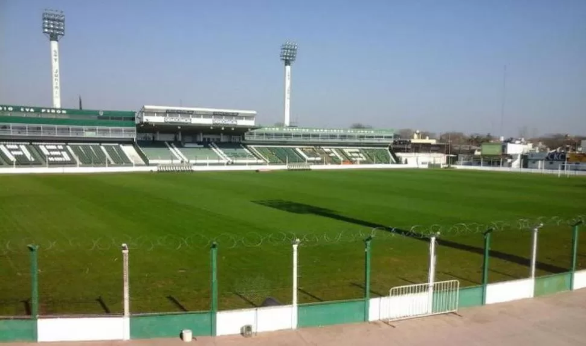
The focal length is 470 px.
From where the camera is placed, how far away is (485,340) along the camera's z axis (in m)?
8.06

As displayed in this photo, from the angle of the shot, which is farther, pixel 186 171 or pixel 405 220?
pixel 186 171

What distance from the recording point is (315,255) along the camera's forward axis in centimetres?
1419

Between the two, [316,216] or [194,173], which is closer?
[316,216]

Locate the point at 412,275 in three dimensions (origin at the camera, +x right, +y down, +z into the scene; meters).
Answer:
(3.15, 2.71, 12.33)

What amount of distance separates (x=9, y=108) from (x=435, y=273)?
57943 mm

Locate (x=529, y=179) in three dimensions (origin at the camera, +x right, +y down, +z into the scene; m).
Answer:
(25.24, 0.64, 49.91)

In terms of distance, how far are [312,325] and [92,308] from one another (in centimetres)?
452

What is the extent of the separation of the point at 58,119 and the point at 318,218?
4857 cm

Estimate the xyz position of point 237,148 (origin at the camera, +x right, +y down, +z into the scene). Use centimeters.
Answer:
(-858, -385, 7262)

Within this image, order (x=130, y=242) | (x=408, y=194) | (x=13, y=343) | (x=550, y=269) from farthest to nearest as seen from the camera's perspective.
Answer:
1. (x=408, y=194)
2. (x=130, y=242)
3. (x=550, y=269)
4. (x=13, y=343)

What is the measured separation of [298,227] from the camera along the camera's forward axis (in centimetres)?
1894

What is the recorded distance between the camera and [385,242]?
1638cm

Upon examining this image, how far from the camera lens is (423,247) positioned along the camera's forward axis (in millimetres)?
15844

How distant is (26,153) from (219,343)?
187 feet

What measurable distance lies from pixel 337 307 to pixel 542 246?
10.7m

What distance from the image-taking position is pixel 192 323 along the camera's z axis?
26.1 feet

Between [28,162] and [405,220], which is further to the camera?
[28,162]

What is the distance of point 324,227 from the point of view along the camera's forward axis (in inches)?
757

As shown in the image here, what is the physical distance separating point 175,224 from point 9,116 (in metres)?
46.9

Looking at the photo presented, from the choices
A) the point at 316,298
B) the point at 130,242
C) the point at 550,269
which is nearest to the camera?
the point at 316,298

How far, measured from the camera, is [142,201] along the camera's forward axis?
2638 centimetres

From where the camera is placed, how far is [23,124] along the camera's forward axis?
5612cm
